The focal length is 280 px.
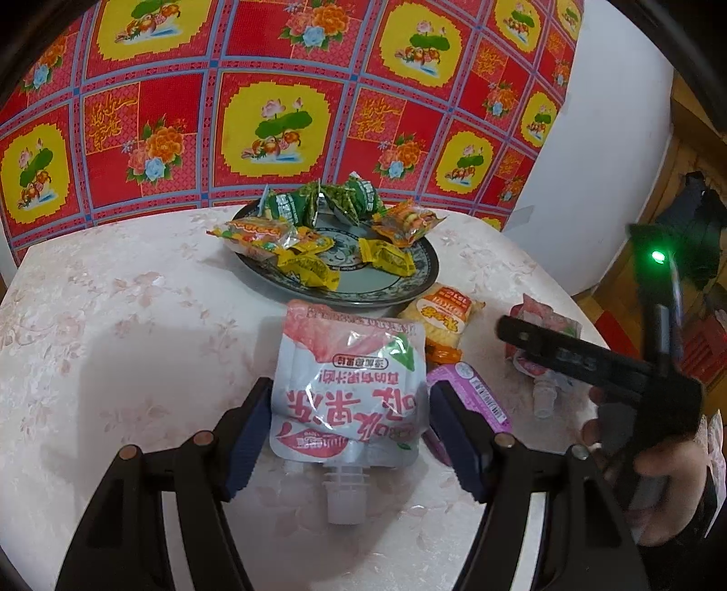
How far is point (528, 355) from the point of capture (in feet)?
0.479

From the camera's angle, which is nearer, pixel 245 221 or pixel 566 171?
pixel 245 221

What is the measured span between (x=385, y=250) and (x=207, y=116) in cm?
21.8

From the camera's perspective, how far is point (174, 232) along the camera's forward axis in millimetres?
206

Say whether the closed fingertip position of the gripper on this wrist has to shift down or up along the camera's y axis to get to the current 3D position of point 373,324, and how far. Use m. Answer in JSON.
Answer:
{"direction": "up", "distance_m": 0.028}

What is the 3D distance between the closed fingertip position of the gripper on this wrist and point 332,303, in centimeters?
5.7

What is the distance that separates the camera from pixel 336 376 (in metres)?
0.115

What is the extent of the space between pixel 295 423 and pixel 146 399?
8.0 cm

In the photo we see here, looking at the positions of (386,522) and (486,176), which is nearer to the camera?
(386,522)

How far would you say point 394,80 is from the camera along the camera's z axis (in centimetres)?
23.7

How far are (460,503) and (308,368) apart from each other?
0.339 ft

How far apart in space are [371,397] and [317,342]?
0.034 meters

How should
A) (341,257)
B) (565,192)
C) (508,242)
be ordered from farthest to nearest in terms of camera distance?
(565,192), (508,242), (341,257)

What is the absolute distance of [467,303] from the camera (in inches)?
7.45

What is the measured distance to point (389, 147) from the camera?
30.6 centimetres

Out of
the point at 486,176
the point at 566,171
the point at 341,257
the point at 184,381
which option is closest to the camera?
the point at 184,381

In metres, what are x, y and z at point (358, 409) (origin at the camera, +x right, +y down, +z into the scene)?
(0.003, 0.041, 0.110)

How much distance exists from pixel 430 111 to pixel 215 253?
30.8 centimetres

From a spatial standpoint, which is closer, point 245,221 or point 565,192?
point 245,221

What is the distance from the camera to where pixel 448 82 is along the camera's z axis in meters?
0.252

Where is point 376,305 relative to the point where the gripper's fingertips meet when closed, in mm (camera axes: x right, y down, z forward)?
(16, -37, 44)

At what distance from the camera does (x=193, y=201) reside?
0.252 meters

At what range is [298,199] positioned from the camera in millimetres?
214

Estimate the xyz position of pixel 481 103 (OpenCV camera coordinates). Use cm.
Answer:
(18.8, -29.9, 28.9)

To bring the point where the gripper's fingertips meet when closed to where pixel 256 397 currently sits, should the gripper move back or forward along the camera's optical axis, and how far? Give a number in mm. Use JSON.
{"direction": "back", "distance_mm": 31}

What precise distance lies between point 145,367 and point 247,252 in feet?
0.306

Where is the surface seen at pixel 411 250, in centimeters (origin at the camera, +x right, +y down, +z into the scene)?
(5.4, -5.4, 24.7)
